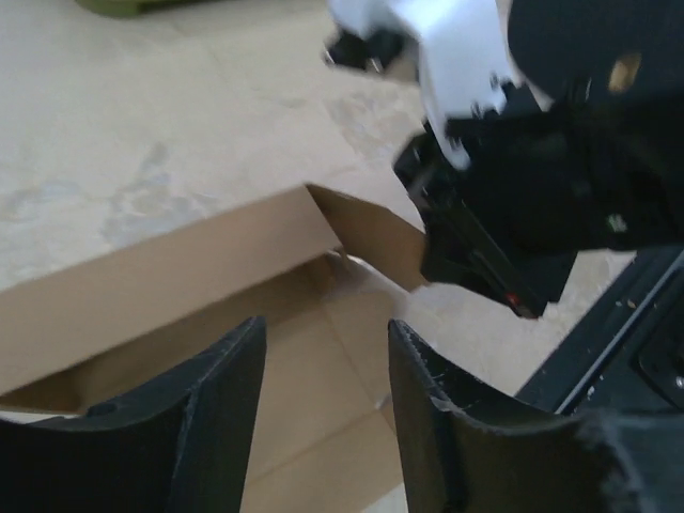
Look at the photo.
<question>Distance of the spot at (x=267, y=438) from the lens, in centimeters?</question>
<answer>27.9 centimeters</answer>
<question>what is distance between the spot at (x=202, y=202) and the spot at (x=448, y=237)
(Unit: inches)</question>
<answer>8.0 inches</answer>
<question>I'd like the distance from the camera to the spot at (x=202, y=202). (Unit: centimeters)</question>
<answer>32.9 centimeters</answer>
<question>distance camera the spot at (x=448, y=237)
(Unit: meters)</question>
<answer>0.221 meters</answer>
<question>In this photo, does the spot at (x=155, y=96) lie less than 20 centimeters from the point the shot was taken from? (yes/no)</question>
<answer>No</answer>
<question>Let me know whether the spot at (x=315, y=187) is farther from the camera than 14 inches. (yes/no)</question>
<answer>No</answer>
